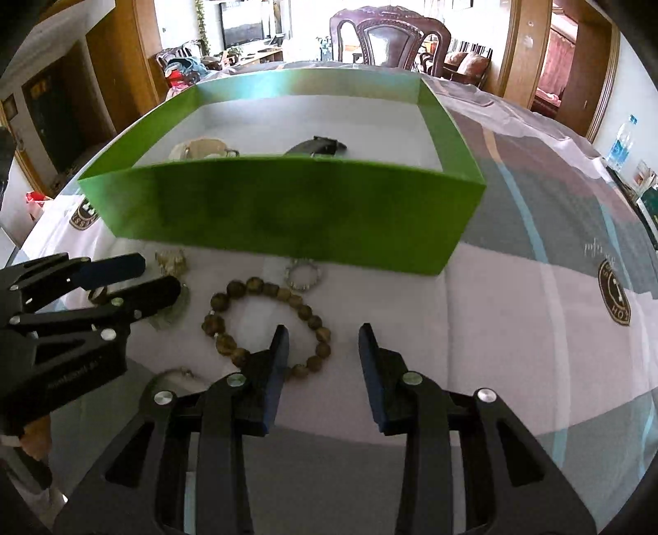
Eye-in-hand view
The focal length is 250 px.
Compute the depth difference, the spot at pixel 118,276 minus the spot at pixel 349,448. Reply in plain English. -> Depth difference is 0.036 m.
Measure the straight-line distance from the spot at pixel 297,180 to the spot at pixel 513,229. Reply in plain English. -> About 0.189 m, straight-line.
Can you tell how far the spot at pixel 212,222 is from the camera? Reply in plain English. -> The depth is 0.140 m.
